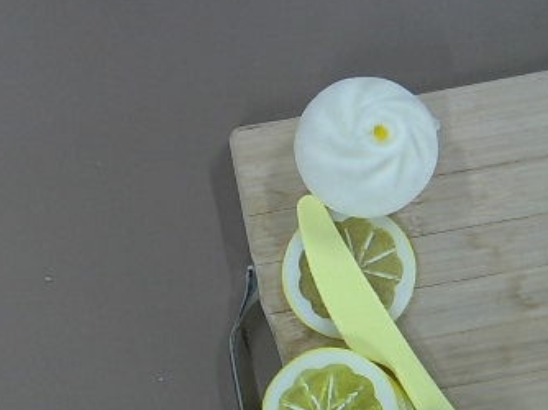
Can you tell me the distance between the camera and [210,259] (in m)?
0.355

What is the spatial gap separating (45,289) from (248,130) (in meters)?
0.120

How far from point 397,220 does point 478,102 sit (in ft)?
0.216

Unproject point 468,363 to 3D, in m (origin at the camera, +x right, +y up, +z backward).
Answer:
(0.085, -0.070, -0.347)

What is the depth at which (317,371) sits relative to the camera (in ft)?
1.059

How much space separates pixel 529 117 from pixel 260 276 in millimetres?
142

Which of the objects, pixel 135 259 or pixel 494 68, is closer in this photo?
pixel 135 259

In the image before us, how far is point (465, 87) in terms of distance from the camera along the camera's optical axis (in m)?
0.361

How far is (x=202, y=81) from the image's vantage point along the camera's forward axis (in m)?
0.364

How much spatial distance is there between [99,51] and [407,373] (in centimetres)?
20.4

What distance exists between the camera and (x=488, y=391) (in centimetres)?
34.6

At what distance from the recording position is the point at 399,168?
31.6 cm

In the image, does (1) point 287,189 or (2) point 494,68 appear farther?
(2) point 494,68

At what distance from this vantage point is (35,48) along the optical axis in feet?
1.175

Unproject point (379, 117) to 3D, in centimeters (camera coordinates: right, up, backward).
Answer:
(4.2, 3.5, -31.5)

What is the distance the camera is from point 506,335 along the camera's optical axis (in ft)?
1.148

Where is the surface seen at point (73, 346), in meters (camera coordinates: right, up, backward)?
(-0.093, -0.066, -0.344)

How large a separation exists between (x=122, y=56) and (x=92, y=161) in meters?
0.053

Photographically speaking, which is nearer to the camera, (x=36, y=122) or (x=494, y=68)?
(x=36, y=122)

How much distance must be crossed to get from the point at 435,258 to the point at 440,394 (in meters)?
0.060

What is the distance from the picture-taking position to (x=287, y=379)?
321 millimetres
